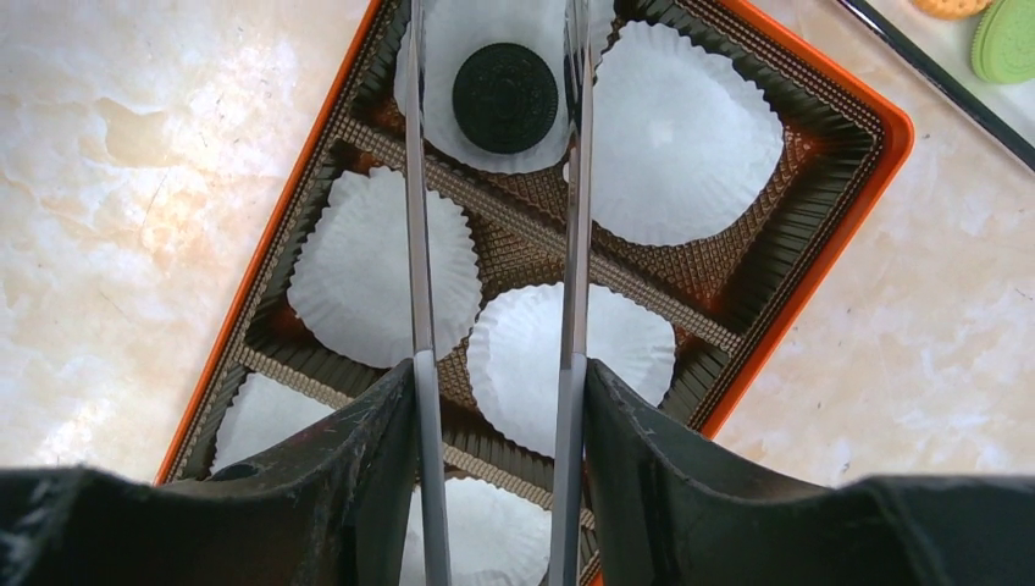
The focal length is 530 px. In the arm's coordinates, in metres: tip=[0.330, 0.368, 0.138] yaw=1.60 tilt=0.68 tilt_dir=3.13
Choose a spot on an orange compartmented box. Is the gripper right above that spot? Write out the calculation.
Orange compartmented box: at (728, 283)
Where the gripper would land: (499, 301)
Offset right in the picture ≈ 0.111 m
Offset up in the picture ≈ 0.008 m
Picture right, in the arm's axes = (cos(yaw), sin(yaw)) = (cos(1.60), sin(1.60)) = (-0.029, 1.000)
Picture up, in the arm's axes = (-sin(yaw), cos(yaw)) = (-1.000, -0.029)
Move = offset right × picture right + offset up × picture up = 0.111 × (-0.029, 1.000) + 0.008 × (-1.000, -0.029) = (-0.011, 0.111) m
Goal = tip + move = (0.330, 0.368) + (-0.011, 0.111) = (0.319, 0.479) m
Length of the move = √((-0.011)² + 0.111²) = 0.112 m
Lined up (within 0.02 m)? 0.112 ≥ 0.02, so no
